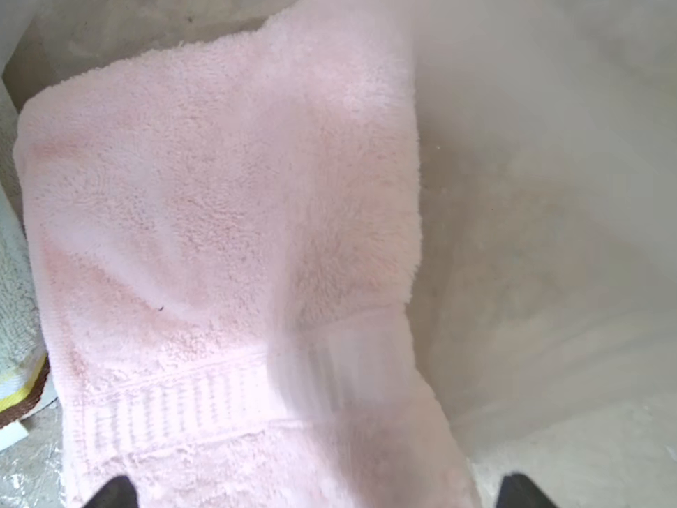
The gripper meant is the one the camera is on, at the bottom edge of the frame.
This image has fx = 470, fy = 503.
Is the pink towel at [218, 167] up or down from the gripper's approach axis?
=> Up
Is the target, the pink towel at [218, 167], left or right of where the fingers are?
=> Left
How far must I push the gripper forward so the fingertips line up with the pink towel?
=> 94 millimeters
